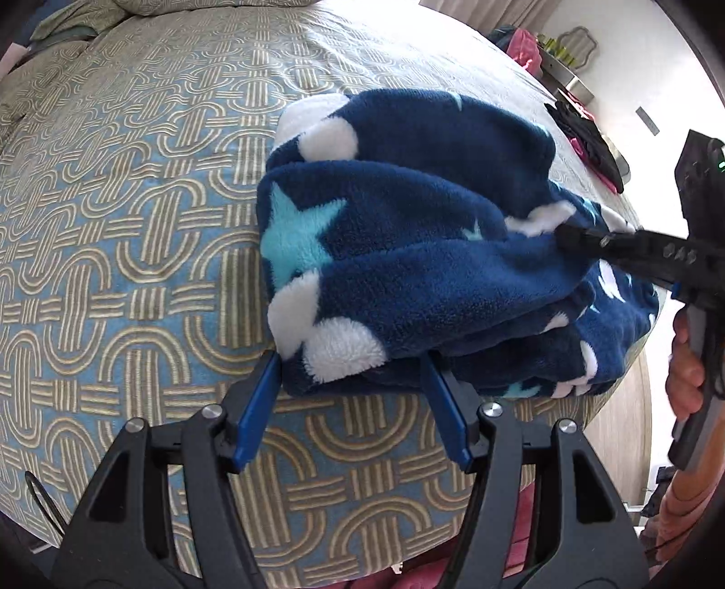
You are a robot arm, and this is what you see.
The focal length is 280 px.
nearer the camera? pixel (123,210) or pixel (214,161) pixel (123,210)
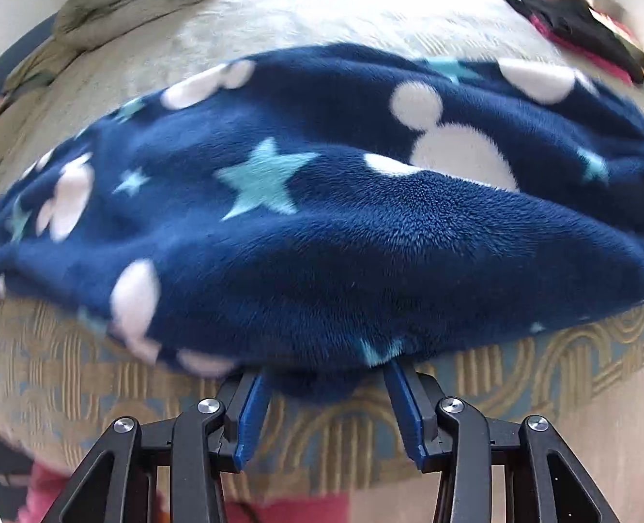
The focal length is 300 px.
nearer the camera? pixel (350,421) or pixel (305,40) pixel (350,421)
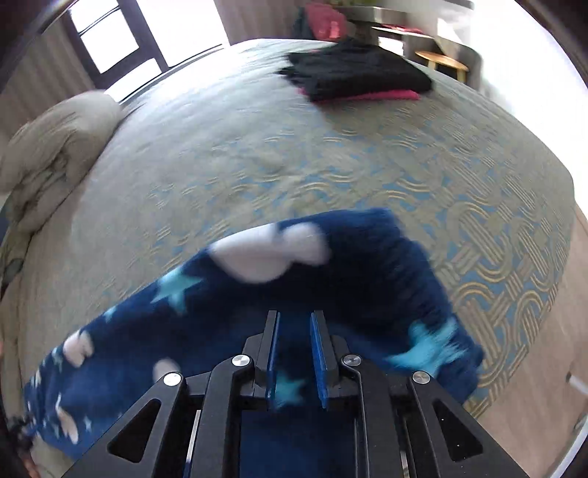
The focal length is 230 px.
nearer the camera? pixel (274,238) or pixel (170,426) pixel (170,426)
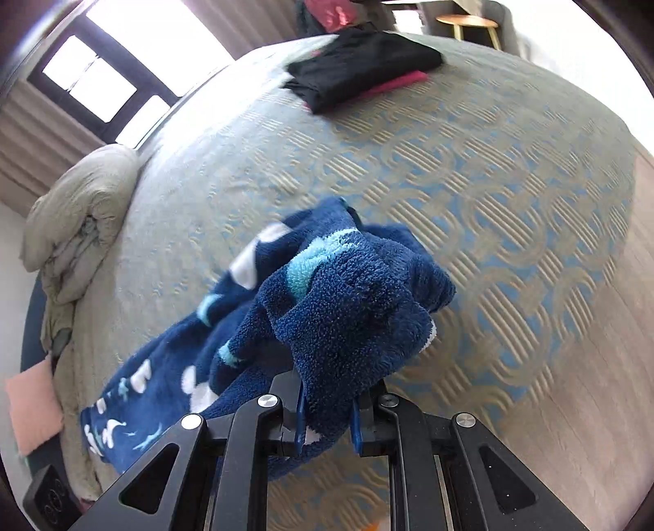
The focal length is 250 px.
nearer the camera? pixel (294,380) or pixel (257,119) pixel (294,380)
